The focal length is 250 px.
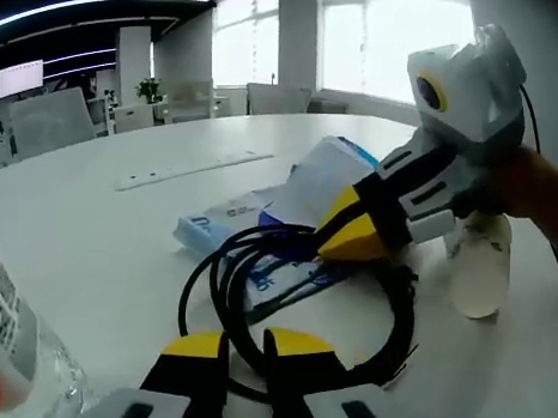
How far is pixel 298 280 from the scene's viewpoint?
0.600 ft

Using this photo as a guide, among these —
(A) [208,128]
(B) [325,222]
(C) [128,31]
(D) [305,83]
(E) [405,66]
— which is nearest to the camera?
(B) [325,222]

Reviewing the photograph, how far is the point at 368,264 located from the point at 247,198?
0.454 feet

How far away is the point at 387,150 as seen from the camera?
620 mm

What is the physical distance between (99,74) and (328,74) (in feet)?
18.937

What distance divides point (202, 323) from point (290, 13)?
3887mm

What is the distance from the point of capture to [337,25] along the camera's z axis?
2.422 meters

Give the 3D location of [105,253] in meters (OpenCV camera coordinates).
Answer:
(-0.157, 0.041, 0.189)

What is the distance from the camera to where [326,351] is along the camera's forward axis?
0.271ft

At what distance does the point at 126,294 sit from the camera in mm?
154

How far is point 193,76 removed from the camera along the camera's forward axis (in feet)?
15.772

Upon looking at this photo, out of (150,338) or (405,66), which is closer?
(150,338)

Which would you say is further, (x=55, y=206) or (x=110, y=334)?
(x=55, y=206)

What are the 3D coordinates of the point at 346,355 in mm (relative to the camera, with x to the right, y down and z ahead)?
(42, 87, 130)

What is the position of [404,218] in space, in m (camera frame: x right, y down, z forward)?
(0.085, 0.006, 0.156)

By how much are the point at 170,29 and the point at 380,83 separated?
5824 mm

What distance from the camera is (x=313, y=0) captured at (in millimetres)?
2436

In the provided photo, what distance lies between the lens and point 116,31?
12.943ft

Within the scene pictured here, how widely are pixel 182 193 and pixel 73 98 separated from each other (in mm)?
1197

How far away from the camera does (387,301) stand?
0.171m

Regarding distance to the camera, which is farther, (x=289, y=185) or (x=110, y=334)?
(x=289, y=185)

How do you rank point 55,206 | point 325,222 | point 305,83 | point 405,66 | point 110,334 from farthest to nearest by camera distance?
point 305,83, point 405,66, point 55,206, point 325,222, point 110,334

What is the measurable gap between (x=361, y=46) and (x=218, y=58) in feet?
10.625
